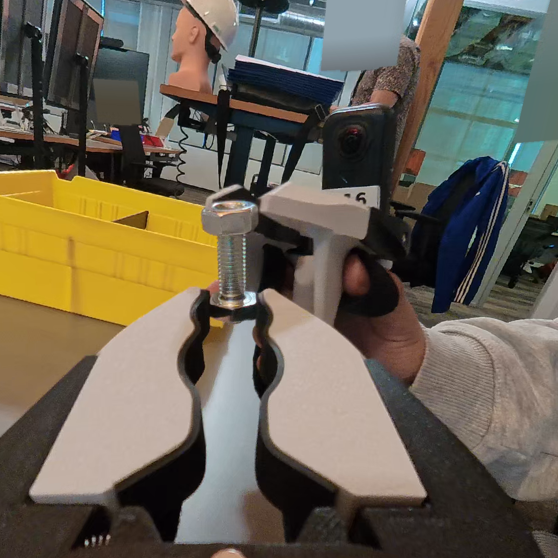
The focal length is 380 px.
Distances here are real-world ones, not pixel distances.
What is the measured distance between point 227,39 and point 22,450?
6.089ft

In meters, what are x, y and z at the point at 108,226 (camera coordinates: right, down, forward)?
(-0.148, -0.042, 0.314)

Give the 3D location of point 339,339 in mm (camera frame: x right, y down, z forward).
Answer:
(15, 17, 101)

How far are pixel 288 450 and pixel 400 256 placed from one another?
15.2 cm

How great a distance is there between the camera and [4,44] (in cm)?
87.1

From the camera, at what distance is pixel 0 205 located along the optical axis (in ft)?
1.022

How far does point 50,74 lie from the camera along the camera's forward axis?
1151 mm

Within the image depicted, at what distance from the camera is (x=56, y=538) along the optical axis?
0.163 ft

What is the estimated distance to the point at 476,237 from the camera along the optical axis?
2.012m

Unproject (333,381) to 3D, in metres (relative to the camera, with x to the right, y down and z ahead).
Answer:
(0.012, 0.024, 0.086)

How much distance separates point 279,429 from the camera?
0.238ft

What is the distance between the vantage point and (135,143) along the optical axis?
3.461 meters

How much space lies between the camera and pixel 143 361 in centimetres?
8.7

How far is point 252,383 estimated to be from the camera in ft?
1.057
